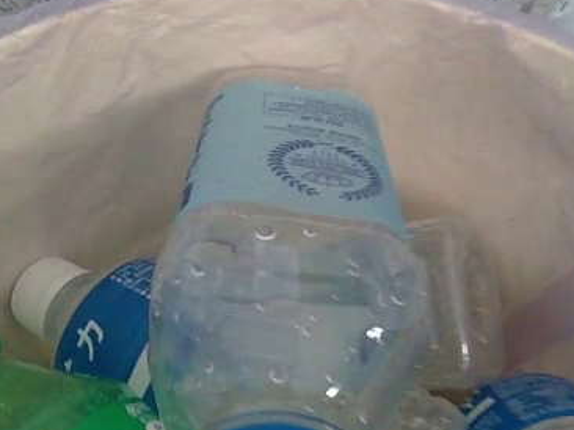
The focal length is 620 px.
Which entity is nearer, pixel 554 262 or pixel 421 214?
pixel 554 262

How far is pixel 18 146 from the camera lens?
0.165 metres

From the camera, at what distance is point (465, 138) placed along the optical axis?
0.197 m

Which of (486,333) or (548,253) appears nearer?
(548,253)

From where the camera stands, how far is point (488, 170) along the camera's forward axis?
0.201 m

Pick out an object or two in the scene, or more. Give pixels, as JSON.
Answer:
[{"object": "clear plastic bottle", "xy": [286, 330]}]

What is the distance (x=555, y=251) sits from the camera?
20.5cm

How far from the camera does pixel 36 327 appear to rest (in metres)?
0.206

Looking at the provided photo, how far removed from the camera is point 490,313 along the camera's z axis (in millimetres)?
236

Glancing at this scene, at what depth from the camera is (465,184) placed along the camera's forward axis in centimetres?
21.0

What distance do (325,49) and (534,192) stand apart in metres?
0.078

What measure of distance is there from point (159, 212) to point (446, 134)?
0.331 ft

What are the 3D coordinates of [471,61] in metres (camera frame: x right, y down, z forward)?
(0.052, -0.043, 0.180)

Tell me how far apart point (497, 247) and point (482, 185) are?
0.026m

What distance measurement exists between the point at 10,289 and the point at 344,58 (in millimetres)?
128

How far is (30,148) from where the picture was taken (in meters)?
0.167

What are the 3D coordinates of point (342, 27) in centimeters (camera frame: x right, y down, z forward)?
(1.6, -5.4, 18.3)
